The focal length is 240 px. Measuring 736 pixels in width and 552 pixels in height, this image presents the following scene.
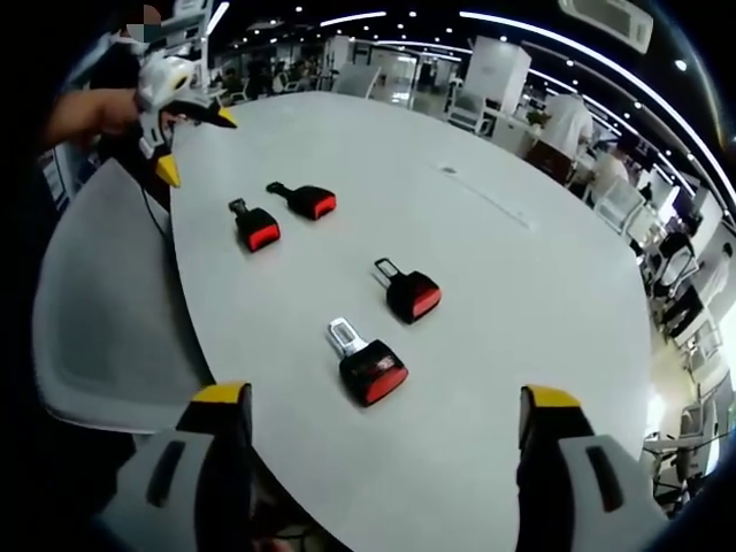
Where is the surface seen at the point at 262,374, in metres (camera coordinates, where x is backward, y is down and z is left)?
(-0.203, 0.088, 0.107)

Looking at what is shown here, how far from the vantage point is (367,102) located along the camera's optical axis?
111.2 centimetres

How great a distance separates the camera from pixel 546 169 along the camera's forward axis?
2.111 metres

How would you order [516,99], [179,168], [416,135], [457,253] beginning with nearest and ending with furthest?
[457,253], [179,168], [416,135], [516,99]

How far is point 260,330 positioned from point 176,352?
11.1cm

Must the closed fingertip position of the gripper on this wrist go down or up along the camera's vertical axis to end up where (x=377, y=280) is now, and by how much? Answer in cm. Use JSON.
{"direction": "up", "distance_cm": 6.4}

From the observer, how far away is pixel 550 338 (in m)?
0.265

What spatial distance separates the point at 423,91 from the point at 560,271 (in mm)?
4730

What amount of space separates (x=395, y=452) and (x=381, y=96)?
4969 millimetres

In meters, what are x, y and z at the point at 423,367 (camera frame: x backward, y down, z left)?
(-0.229, 0.085, -0.048)

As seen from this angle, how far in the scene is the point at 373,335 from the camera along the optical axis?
0.246 m

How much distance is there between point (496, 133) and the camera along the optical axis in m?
2.498

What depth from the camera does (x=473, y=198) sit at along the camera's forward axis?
1.531ft

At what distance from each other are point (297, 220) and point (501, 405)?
1.198 ft

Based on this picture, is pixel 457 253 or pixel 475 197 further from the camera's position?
pixel 475 197

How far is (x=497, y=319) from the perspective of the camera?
277 mm

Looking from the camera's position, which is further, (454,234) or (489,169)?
(489,169)

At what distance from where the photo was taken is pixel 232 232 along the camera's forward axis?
31.7 centimetres

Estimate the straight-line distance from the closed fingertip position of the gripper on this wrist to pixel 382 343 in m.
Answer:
0.095

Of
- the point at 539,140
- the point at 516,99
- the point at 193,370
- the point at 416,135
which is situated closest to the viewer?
the point at 193,370

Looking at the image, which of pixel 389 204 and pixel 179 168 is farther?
pixel 179 168

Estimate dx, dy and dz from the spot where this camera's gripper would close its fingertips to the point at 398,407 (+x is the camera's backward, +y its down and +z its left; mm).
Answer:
(-75, 53, -17)

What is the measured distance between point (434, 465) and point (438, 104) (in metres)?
4.850

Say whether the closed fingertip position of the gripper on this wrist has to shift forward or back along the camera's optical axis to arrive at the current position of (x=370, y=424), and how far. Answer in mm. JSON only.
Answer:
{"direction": "forward", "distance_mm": 62}

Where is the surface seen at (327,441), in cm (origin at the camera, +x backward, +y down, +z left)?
(-17.4, 13.6, 4.1)

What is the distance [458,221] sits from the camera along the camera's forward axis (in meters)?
0.399

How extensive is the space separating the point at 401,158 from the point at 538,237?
1.234ft
